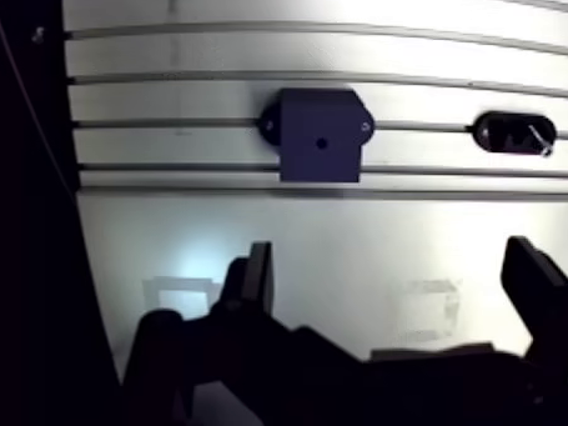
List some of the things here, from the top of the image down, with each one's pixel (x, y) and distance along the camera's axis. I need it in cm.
- black oval plastic part: [269, 124]; 48.1 cm
- black oval plastic part: [494, 131]; 48.8 cm
- dark purple box: [323, 133]; 42.6 cm

